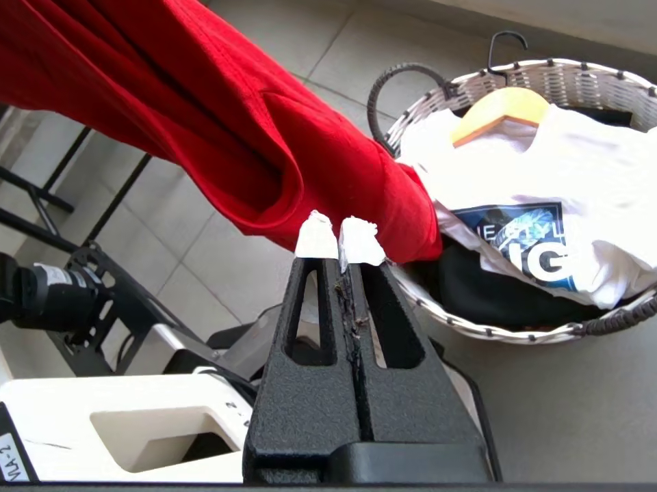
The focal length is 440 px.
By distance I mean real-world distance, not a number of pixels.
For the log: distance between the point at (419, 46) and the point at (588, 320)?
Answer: 81.9 cm.
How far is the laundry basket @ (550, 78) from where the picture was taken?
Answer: 58.0 cm.
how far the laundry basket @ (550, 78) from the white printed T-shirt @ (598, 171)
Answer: 15.5 cm.
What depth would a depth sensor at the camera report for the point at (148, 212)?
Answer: 134.1 cm.
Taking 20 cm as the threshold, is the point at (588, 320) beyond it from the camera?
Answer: Yes.
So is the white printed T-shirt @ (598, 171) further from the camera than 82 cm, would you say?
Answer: No.
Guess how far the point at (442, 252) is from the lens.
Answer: 58.1 cm.
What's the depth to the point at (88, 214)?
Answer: 147.9 cm.
